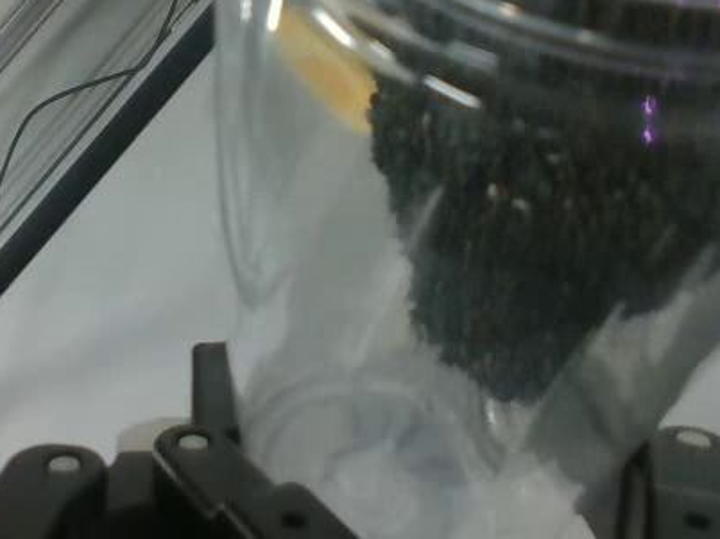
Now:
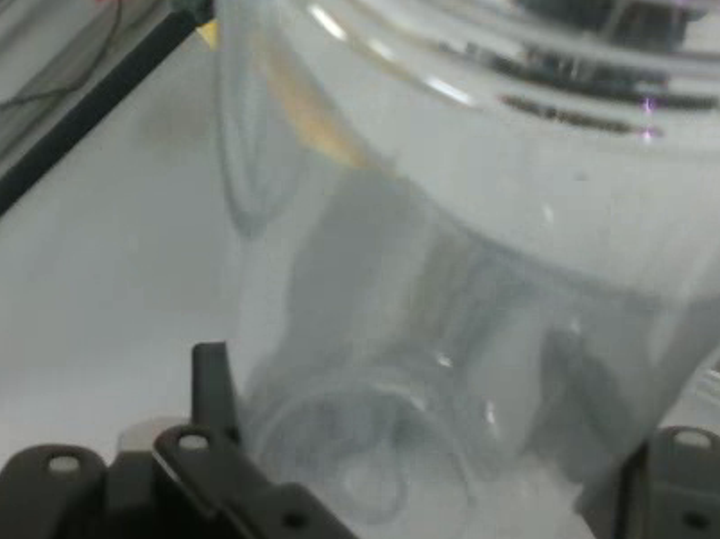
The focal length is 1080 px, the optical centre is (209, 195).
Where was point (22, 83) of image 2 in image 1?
[90, 68]
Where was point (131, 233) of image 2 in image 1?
[212, 210]
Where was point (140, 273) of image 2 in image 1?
[224, 249]
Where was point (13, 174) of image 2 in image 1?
[85, 164]
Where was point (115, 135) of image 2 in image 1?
[187, 112]
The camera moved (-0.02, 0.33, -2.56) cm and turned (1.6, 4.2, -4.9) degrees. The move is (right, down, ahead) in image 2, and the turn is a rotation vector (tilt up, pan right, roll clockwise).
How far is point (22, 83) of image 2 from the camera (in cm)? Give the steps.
Same point in image 1: (90, 68)
Lens distortion: small
Without the rotation = (90, 68) rotated by (-1.6, -4.2, 4.9) degrees = (20, 84)
Disparity in x = 20 - 22 = -2 px, too small to triangulate
Estimated depth ≈ 240.5 cm
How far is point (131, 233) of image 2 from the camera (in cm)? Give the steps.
Same point in image 1: (212, 210)
Lens distortion: small
Without the rotation = (212, 210) rotated by (-1.6, -4.2, 4.9) degrees = (130, 237)
Disparity in y = 237 - 233 = 4 px, too small to triangulate
Estimated depth ≈ 154.3 cm
